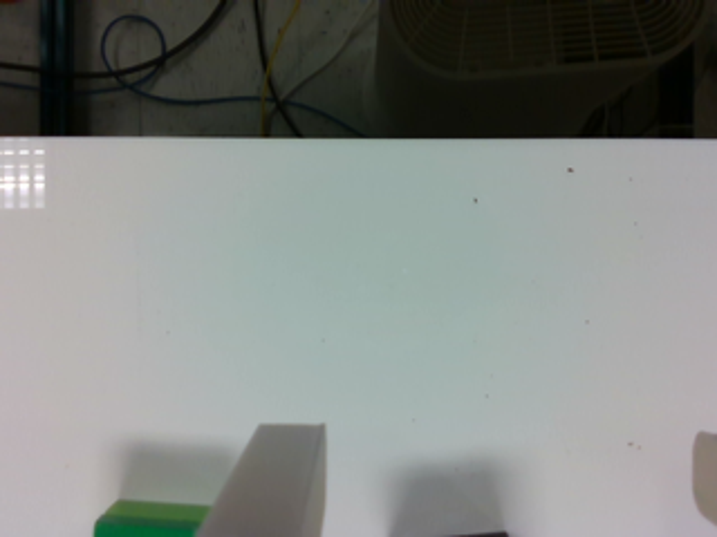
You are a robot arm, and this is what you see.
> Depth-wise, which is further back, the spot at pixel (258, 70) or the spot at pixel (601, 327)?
The spot at pixel (258, 70) sits farther back.
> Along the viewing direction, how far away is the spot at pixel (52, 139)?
12.9 inches.
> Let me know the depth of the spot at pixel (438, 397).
Roughly 13.0 inches from the viewpoint.
